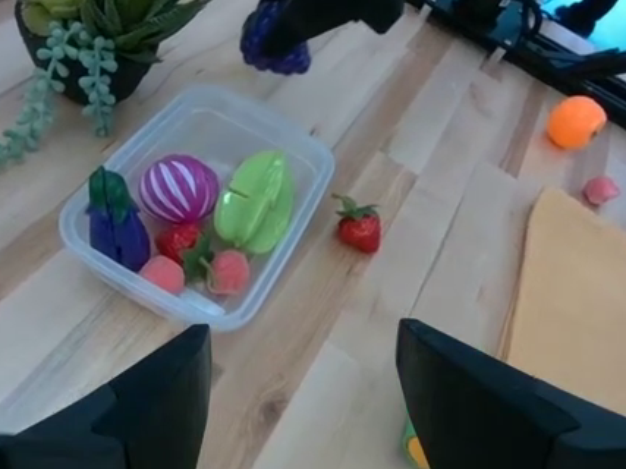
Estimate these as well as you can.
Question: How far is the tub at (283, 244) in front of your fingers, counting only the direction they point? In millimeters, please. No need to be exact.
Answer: Approximately 186 mm.

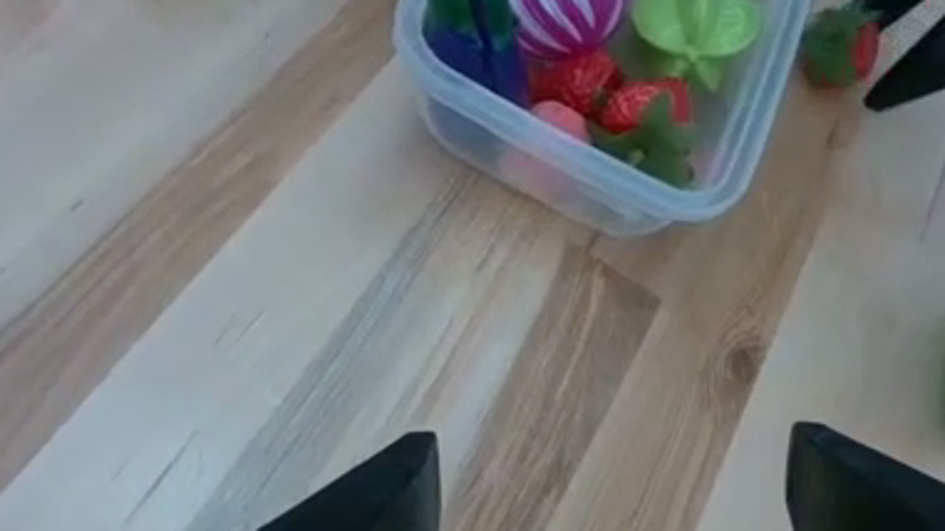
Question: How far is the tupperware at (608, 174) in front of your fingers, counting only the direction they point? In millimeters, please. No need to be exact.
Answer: Approximately 146 mm.

